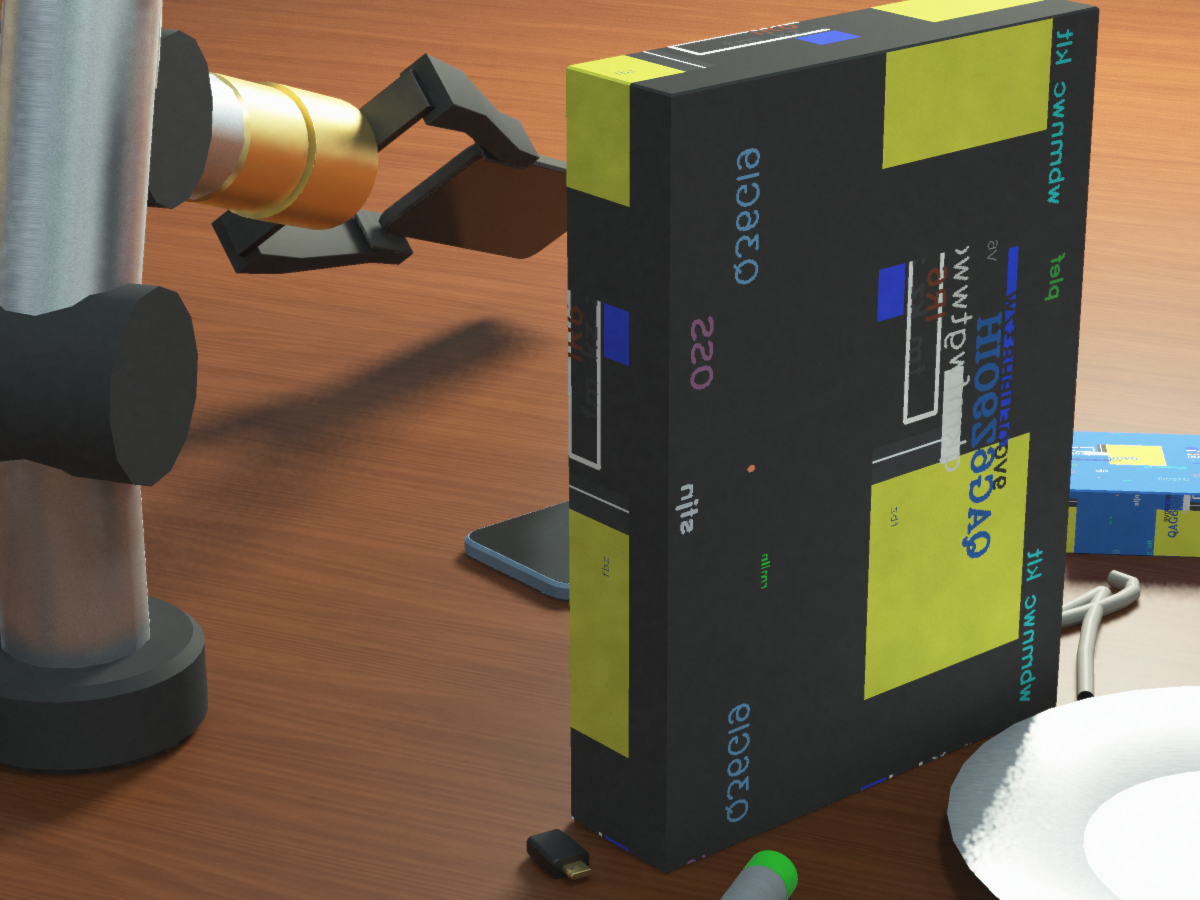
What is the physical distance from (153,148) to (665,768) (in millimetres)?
353

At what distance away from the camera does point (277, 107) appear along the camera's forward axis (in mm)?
1217

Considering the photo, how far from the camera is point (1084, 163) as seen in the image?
0.982 m

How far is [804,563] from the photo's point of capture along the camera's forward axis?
3.100 feet

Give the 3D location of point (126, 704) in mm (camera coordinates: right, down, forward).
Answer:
(-170, 92, 1006)

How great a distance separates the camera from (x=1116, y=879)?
932 millimetres

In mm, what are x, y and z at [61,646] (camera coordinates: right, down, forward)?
(-195, 71, 1012)

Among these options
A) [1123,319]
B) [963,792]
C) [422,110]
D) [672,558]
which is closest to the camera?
[672,558]

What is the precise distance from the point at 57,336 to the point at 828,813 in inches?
12.46

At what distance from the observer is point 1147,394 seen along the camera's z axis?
138.8 cm

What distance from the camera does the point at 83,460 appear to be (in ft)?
3.204

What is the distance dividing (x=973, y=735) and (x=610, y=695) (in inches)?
6.38

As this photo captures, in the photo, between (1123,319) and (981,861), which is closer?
(981,861)

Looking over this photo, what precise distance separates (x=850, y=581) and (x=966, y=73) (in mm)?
177

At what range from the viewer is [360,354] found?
4.752ft

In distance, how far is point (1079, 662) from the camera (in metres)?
1.086

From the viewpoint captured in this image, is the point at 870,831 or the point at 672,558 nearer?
the point at 672,558
